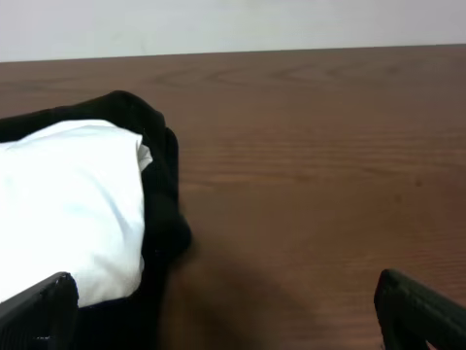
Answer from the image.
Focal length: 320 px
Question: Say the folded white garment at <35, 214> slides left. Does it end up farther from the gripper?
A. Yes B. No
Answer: A

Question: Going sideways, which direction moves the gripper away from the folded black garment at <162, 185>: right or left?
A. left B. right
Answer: B

